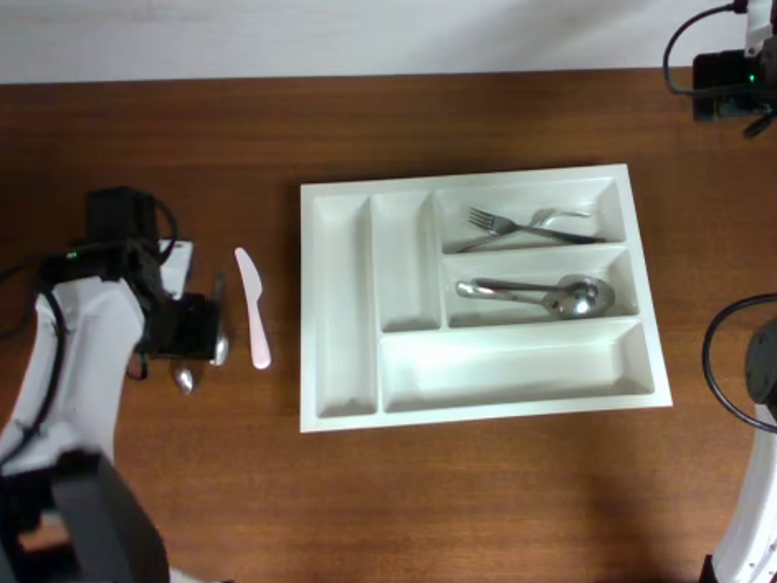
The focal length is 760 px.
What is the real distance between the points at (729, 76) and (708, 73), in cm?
2.7
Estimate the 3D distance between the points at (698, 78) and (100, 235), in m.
0.61
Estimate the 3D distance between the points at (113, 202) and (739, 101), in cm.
61.2
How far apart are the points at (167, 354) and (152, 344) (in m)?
0.03
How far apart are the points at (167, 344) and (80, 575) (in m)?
0.34
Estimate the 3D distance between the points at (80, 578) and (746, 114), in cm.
70.8
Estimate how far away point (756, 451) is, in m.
0.65
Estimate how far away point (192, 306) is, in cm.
77.3
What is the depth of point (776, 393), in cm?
57.3
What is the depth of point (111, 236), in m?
0.66
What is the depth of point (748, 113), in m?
0.77
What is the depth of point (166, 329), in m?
0.72
